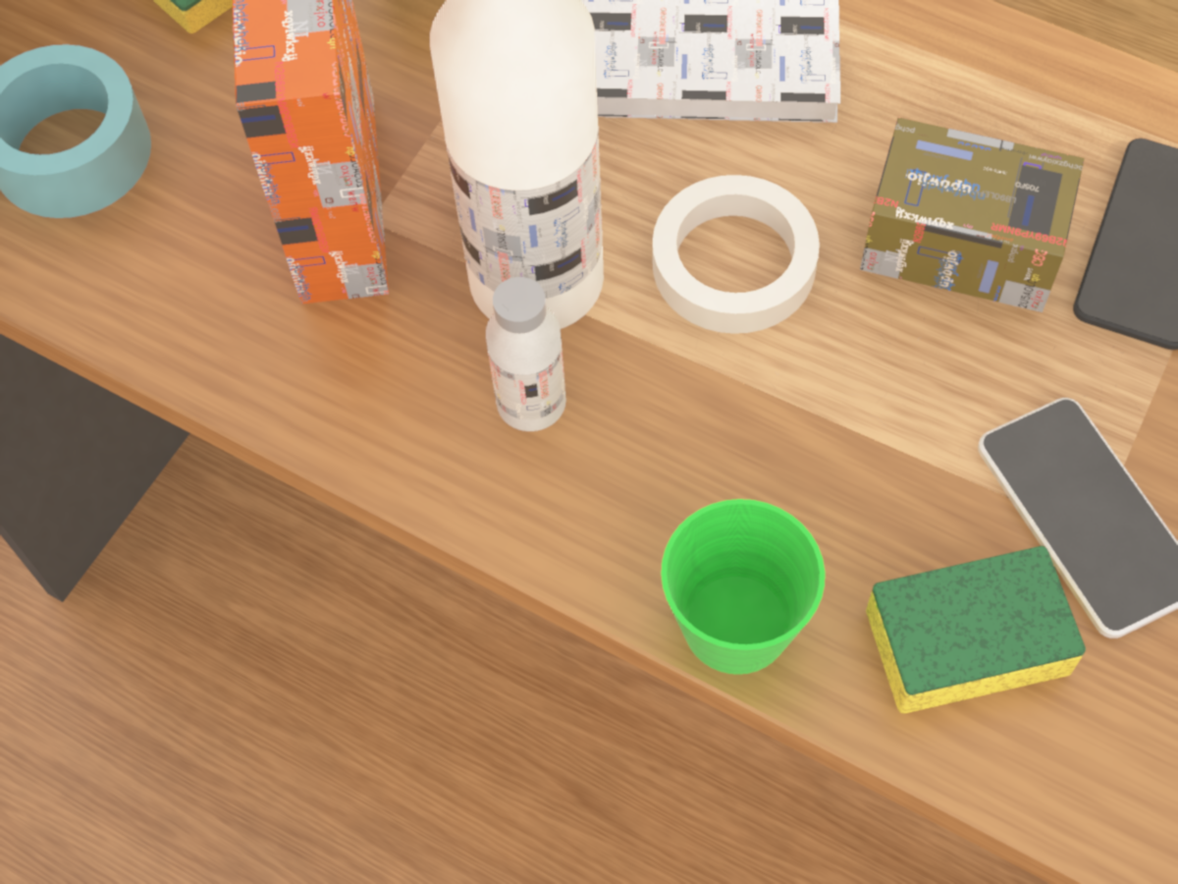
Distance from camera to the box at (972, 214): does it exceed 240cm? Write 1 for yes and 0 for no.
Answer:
0
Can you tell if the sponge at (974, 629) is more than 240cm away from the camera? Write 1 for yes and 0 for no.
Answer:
0
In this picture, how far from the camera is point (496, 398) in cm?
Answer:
105.8
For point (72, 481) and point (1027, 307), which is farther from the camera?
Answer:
point (72, 481)
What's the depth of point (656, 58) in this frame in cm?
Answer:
117.3
